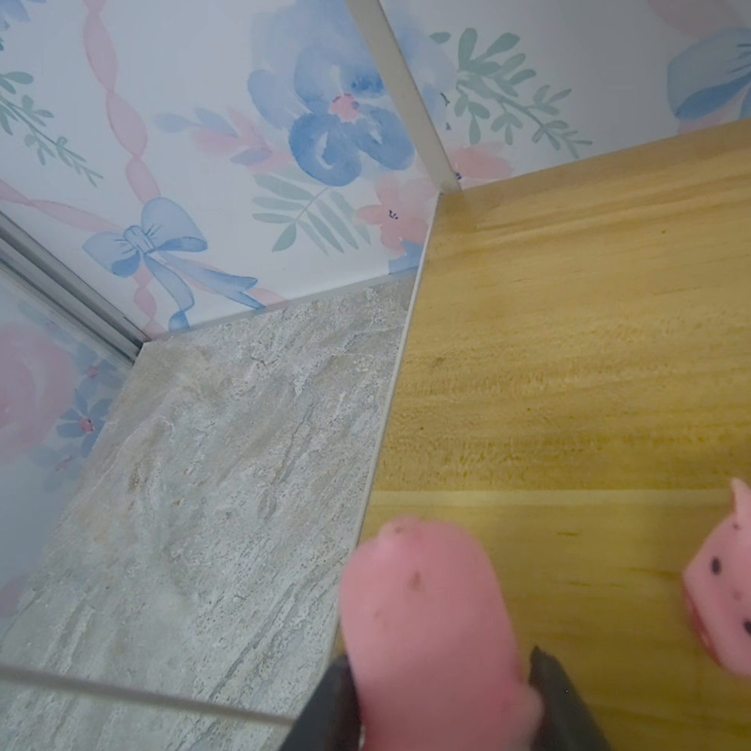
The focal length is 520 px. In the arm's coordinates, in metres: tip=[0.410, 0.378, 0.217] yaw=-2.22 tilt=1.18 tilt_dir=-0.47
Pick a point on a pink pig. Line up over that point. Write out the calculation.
Pink pig: pixel (424, 606)
Where the gripper would land: (438, 684)
Gap right in the image: about 0.005 m (measured parallel to the ground, though from here the point appears left of the landing spot)
Gap up in the image: about 0.006 m
Image right, in the arm's axes = (cos(yaw), sin(yaw)) = (cos(-2.22), sin(-2.22)) = (-0.605, -0.797)
Image up, in the arm's axes = (-sin(yaw), cos(yaw)) = (0.797, -0.605)
Move = gap right * image right + gap up * image up = 0.005 * (-0.605, -0.797) + 0.006 * (0.797, -0.605) = (0.002, -0.008) m
Target = tip + move = (0.410, 0.378) + (0.002, -0.008) = (0.412, 0.370) m
Distance to move = sqrt(0.002^2 + (-0.008)^2) = 0.008 m
Lined up before moving (within 0.02 m)? 0.008 < 0.02, so yes
